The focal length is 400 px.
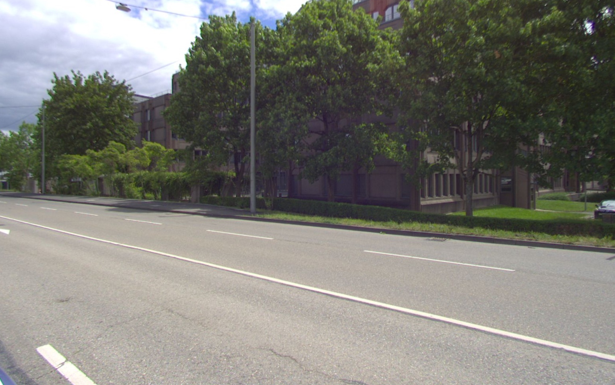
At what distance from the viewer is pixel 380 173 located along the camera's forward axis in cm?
2954

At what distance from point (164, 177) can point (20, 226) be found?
18464 mm

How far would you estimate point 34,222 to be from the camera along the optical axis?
1526 centimetres

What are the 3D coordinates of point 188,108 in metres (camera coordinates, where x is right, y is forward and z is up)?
(-7.40, 24.46, 5.09)

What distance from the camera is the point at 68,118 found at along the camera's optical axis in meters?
44.3

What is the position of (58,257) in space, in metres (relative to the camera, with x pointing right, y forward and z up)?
(-4.97, 8.00, -1.25)

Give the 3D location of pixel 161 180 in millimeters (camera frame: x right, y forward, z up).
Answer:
(-10848, 29424, 881)

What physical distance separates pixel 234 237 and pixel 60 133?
147ft

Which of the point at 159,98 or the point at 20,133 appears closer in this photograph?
the point at 159,98

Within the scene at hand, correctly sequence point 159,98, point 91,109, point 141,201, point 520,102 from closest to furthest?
point 520,102, point 141,201, point 91,109, point 159,98

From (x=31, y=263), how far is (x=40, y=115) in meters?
54.7

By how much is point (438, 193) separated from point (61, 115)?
41.2 meters

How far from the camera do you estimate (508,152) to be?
17.5 metres

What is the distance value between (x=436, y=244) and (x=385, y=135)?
43.7 ft

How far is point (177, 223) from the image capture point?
1548cm

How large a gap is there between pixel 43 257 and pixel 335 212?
1488 centimetres

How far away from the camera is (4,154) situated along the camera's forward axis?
60.7 meters

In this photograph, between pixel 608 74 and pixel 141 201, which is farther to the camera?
pixel 141 201

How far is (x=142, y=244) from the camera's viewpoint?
9778 millimetres

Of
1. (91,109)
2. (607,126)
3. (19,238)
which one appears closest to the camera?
(19,238)

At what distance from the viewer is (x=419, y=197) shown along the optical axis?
27531 millimetres

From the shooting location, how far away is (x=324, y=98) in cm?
2049

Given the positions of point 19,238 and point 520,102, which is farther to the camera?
point 520,102
